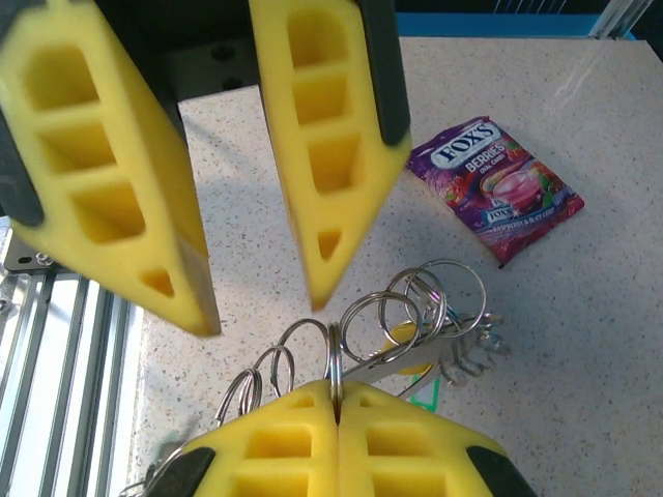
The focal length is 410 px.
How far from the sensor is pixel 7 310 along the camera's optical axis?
0.339 meters

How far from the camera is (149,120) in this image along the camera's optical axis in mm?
84

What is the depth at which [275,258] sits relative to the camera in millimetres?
386

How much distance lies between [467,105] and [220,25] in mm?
476

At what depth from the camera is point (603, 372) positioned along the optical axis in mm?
361

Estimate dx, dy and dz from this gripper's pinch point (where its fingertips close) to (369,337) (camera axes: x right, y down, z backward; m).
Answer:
(0.030, 0.040, -0.264)

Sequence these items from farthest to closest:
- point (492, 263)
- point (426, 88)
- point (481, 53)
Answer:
point (481, 53), point (426, 88), point (492, 263)

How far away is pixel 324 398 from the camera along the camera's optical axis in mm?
81

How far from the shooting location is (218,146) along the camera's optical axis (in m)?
0.445

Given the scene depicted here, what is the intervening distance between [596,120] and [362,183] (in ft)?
1.903

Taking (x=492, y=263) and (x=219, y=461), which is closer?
(x=219, y=461)

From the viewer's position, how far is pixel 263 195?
419 millimetres

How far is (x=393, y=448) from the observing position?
2.85 inches

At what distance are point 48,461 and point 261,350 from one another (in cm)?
16.9

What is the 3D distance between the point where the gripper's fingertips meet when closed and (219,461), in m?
0.038

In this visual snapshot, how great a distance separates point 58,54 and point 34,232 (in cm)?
3.1

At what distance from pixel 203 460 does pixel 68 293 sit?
35.9 centimetres

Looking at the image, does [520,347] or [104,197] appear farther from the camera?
[520,347]

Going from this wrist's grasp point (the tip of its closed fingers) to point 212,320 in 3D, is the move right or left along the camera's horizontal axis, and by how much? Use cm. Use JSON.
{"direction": "left", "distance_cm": 2.7}

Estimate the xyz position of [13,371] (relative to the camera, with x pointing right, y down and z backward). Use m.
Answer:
(-0.252, 0.094, -0.317)

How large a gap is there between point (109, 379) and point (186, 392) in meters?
0.064

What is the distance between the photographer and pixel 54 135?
69mm

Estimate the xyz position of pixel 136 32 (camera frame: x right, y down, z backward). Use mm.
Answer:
(-47, -53, -96)

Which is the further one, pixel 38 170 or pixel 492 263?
pixel 492 263

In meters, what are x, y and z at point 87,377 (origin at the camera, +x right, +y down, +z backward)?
(-0.196, 0.100, -0.321)

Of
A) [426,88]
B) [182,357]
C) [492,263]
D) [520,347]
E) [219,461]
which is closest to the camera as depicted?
[219,461]

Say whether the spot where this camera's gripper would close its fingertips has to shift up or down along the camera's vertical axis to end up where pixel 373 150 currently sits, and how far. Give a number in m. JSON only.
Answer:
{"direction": "up", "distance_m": 0.054}
